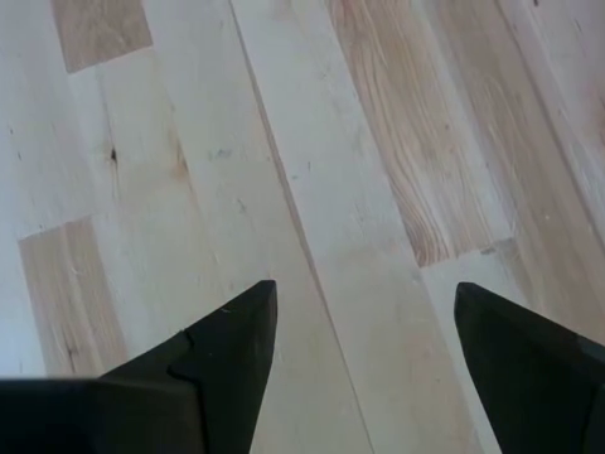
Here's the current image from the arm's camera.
Question: Given 10 cm, is the spot at (153,173) nearer the camera than that?
a) Yes
b) No
Answer: b

Question: At what distance from the camera does the spot at (569,358) appear?
a) 12.4 cm
b) 24.3 cm
c) 6.3 cm
Answer: c

Question: Is the spot at (204,418) or the spot at (564,106) the nearer one?
a) the spot at (564,106)
b) the spot at (204,418)
Answer: b

Question: I'd like the distance from the camera to the spot at (488,400).
a) 8.6 cm
b) 1.2 cm
c) 2.4 cm
d) 4.5 cm
Answer: a

